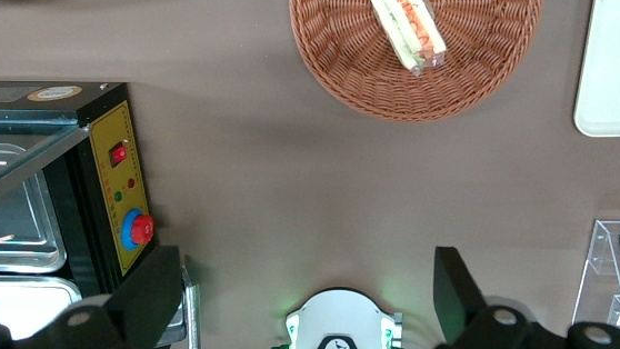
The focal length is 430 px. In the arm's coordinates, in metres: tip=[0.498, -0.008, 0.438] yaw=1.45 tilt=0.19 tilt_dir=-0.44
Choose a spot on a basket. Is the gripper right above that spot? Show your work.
Basket: at (340, 65)
Where the gripper would land: (350, 44)
Gap right in the image ≈ -0.013 m
Gap up in the image ≈ -0.025 m
Image right, in the arm's axes = (cos(yaw), sin(yaw)) = (cos(1.45), sin(1.45)) = (0.121, 0.993)
Image up, in the arm's axes = (-sin(yaw), cos(yaw)) = (-0.993, 0.121)
Move = gap right × image right + gap up × image up = -0.013 × (0.121, 0.993) + (-0.025) × (-0.993, 0.121) = (0.023, -0.016) m
Goal = tip + move = (0.498, -0.008) + (0.023, -0.016) = (0.521, -0.024) m
Length of the move = √(0.023² + (-0.016)²) = 0.028 m
Lined up (within 0.02 m)? 0.028 ≥ 0.02, so no
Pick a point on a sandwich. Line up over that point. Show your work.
Sandwich: at (403, 11)
Where the gripper would land: (350, 44)
Gap right in the image ≈ 0.061 m
Gap up in the image ≈ 0.052 m
Image right, in the arm's axes = (cos(yaw), sin(yaw)) = (cos(1.45), sin(1.45)) = (0.121, 0.993)
Image up, in the arm's axes = (-sin(yaw), cos(yaw)) = (-0.993, 0.121)
Move = gap right × image right + gap up × image up = 0.061 × (0.121, 0.993) + 0.052 × (-0.993, 0.121) = (-0.044, 0.067) m
Goal = tip + move = (0.498, -0.008) + (-0.044, 0.067) = (0.454, 0.059) m
Length of the move = √((-0.044)² + 0.067²) = 0.080 m
Lined up to begin with (within 0.02 m)? 0.080 ≥ 0.02, so no
